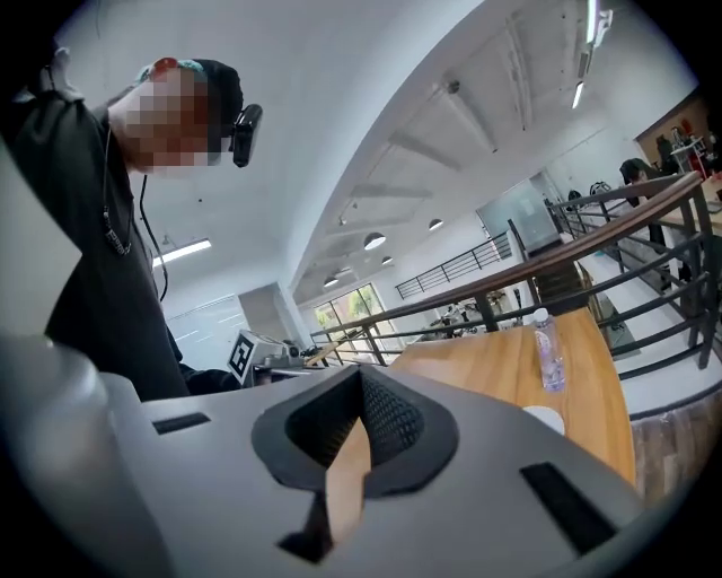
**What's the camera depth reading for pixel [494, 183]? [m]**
roughly 4.11 m

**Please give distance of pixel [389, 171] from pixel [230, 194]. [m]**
roughly 3.28 m

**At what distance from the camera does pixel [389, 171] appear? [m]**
roughly 3.54 m

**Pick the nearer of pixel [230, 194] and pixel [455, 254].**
pixel [230, 194]

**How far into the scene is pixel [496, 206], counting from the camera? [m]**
roughly 4.71 m

